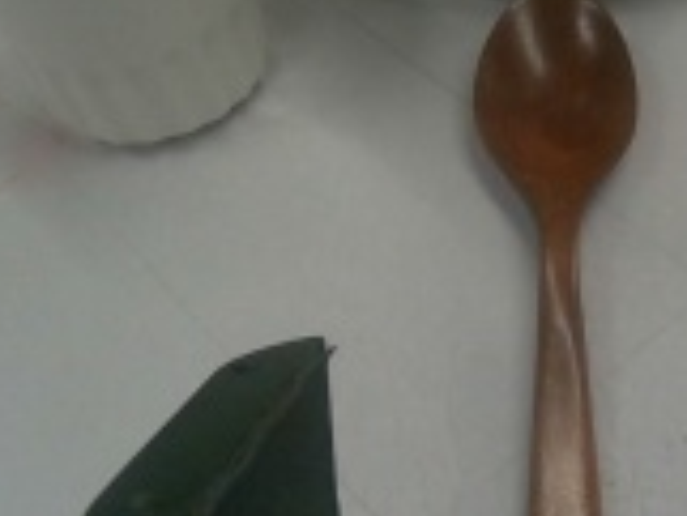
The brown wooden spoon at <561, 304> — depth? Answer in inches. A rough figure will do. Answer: 8 in
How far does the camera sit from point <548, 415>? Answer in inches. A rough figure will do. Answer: 7 in
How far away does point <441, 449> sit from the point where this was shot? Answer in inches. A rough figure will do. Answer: 8 in
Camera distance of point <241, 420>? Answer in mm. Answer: 85 mm
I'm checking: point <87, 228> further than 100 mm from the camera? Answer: yes
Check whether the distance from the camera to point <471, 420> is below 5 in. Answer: no
